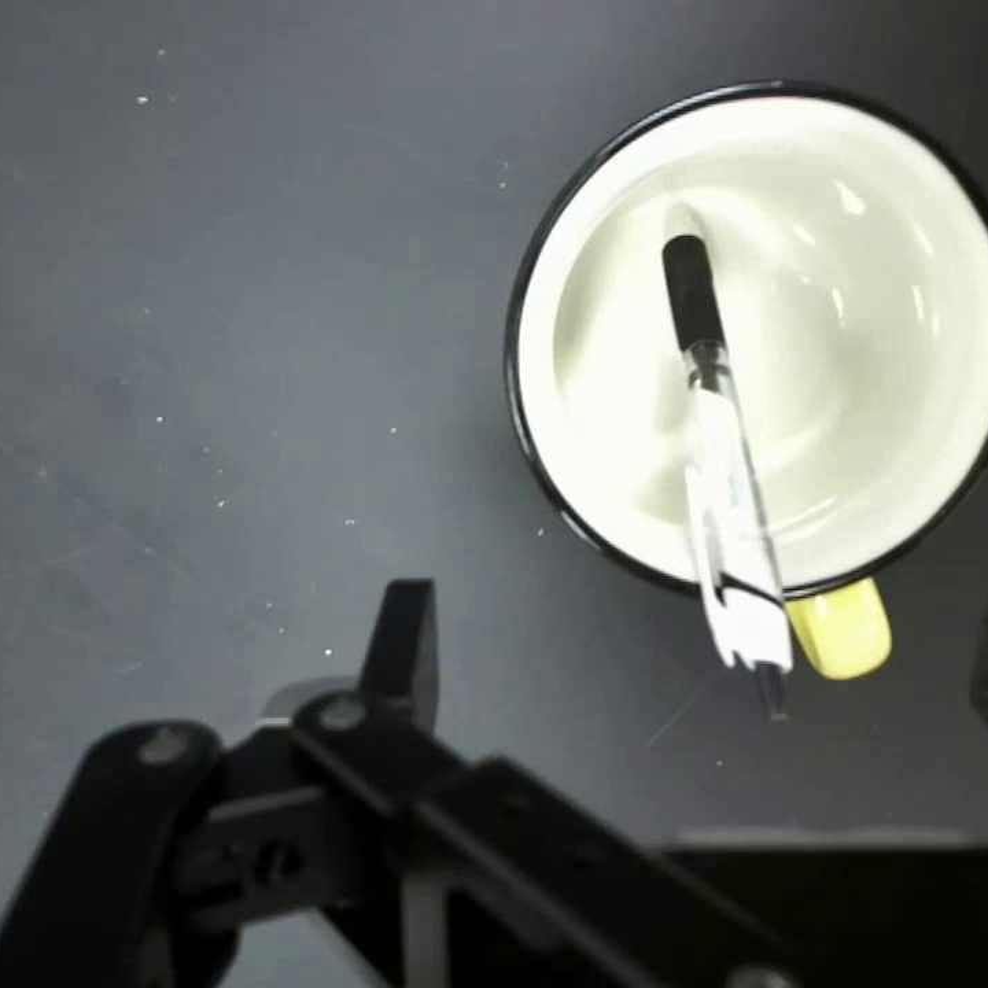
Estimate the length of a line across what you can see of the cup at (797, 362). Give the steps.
True span ≈ 9.4 cm
Endpoints: (537, 230), (986, 459)
Span in the image = √((986 − 537)² + (459 − 230)²) = 504 px
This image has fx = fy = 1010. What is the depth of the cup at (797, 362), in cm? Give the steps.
Depth = focal length × true span / span in the image = 1010 × 9.4 / 504 = 18.8 cm
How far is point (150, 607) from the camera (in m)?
0.295
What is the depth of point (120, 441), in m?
0.286
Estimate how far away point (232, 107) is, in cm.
26.8
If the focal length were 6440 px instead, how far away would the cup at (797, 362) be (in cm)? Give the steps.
Depth = focal length × true span / span in the image = 6440 × 9.4 / 504 = 120.1 cm
